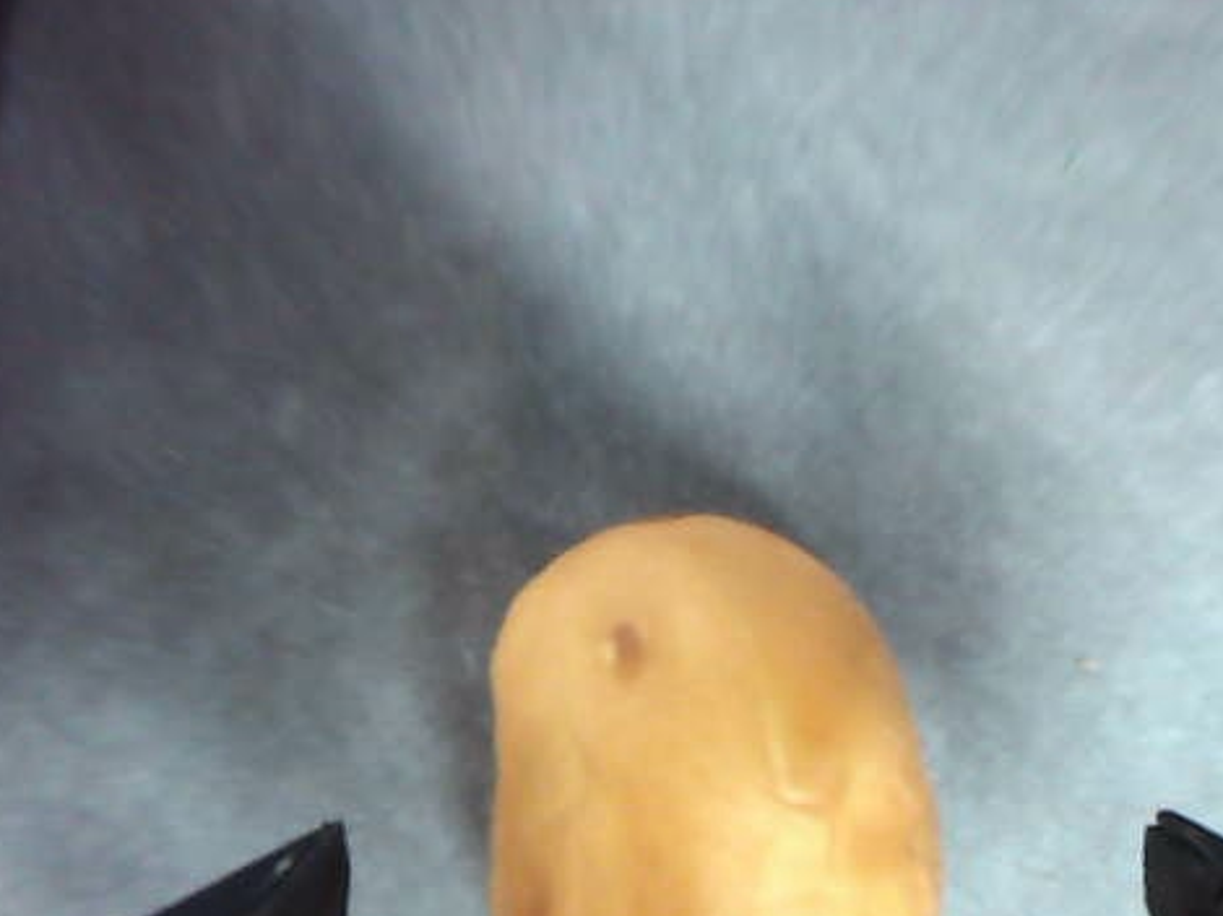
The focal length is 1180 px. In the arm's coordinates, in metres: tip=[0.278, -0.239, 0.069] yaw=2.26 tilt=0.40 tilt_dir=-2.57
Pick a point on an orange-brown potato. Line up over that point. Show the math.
Orange-brown potato: at (711, 865)
Going straight down, the gripper lands at: (749, 856)
Offset right in the picture ≈ -0.005 m
Offset up in the picture ≈ -0.001 m
Picture right, in the arm's axes = (cos(yaw), sin(yaw)) = (cos(2.26), sin(2.26)) = (-0.636, 0.772)
Picture up, in the arm's axes = (-sin(yaw), cos(yaw)) = (-0.772, -0.636)
Move = offset right * picture right + offset up * picture up = -0.005 * (-0.636, 0.772) + (-0.001) * (-0.772, -0.636) = (0.004, -0.003) m
New position = tip + move = (0.278, -0.239) + (0.004, -0.003) = (0.282, -0.242) m
Length of the move = sqrt(0.004^2 + (-0.003)^2) = 0.005 m
Already lined up (within 0.02 m)? 0.005 < 0.02, so yes
